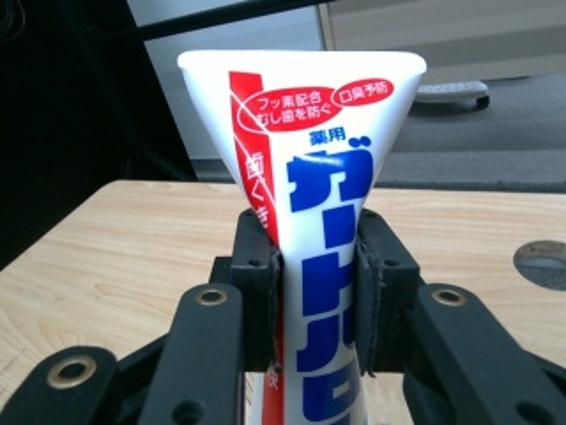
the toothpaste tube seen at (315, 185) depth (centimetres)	8.1
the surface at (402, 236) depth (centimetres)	33.5
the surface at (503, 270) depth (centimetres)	28.3
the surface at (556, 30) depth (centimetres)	103.7
